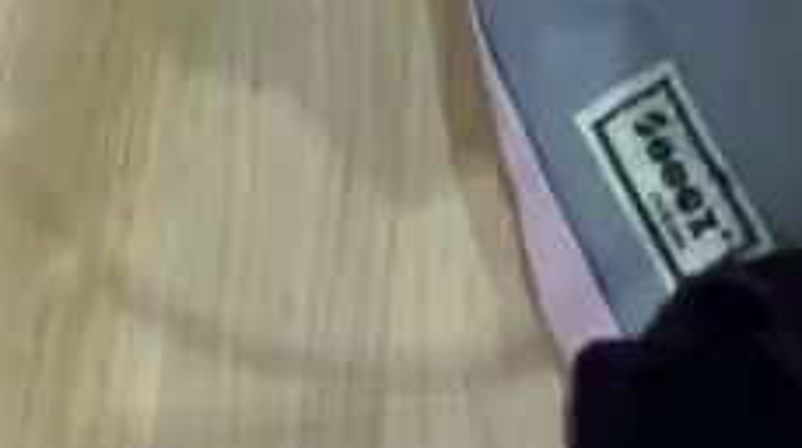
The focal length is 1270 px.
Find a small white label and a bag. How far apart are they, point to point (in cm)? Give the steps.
Small white label: at (681, 197), depth ≈ 21.6 cm
Bag: at (698, 40), depth ≈ 21.5 cm
Gap across the image ≈ 2.7 cm
Depth gap = 21.6 - 21.5 = 0.1 cm
Straight-line distance = sqrt(gap across the image^2 + depth gap^2) = sqrt(2.7^2 + 0.1^2) = 2.7 cm
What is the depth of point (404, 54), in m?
0.29
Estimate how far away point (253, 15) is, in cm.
29.2
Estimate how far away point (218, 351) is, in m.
0.26
